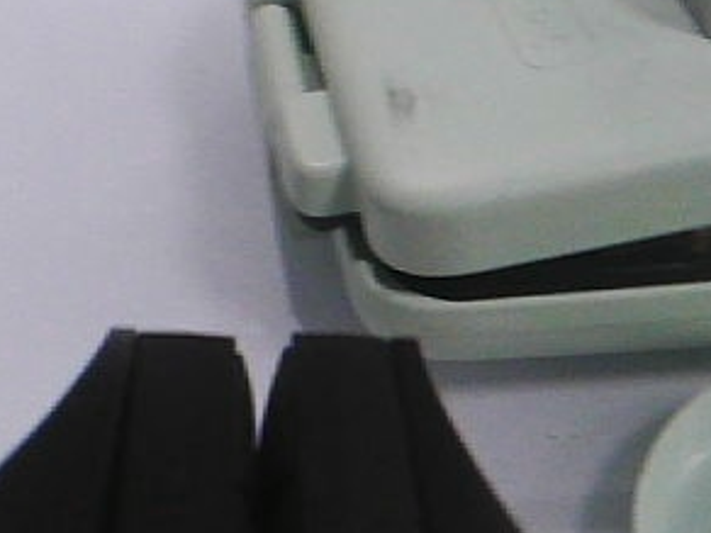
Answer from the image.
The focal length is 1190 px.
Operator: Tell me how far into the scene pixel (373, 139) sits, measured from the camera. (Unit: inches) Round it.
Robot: The depth is 16 inches.
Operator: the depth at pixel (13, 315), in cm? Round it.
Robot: 48 centimeters from the camera.
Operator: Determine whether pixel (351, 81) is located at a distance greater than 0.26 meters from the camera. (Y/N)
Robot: Y
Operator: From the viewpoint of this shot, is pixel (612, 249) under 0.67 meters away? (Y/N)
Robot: Y
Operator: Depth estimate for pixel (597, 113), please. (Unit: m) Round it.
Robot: Roughly 0.40 meters from the viewpoint.
